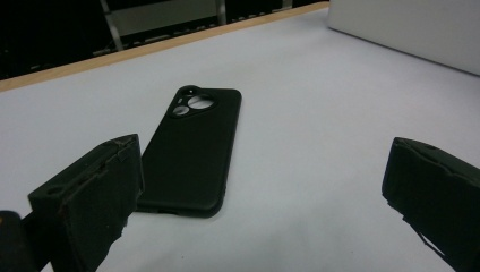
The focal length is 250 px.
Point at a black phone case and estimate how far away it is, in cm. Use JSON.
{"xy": [186, 158], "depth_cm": 20.8}
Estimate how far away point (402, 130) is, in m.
0.242
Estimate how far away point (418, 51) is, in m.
0.352
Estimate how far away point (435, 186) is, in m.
0.069
